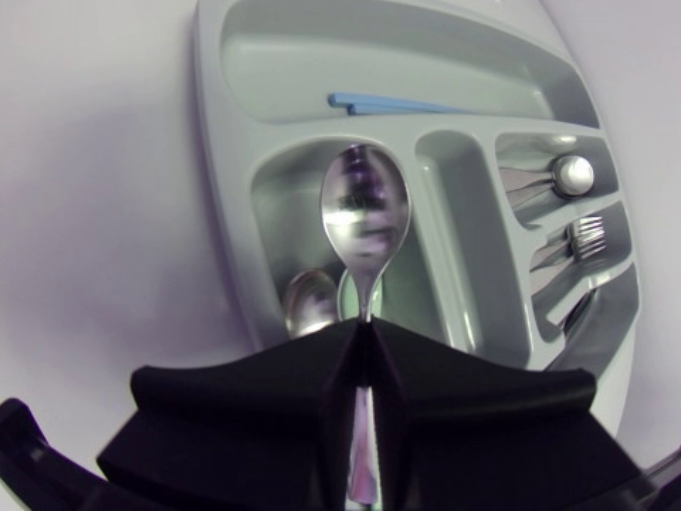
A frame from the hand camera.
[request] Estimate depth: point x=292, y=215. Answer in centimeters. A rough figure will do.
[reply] 14 cm
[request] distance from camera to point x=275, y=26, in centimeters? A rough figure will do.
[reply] 13 cm
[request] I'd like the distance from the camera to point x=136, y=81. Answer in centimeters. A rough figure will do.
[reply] 11 cm
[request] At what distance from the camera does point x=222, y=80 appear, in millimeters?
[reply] 98 mm
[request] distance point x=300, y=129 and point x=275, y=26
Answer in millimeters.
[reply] 75 mm
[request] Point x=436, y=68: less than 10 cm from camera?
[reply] Nope
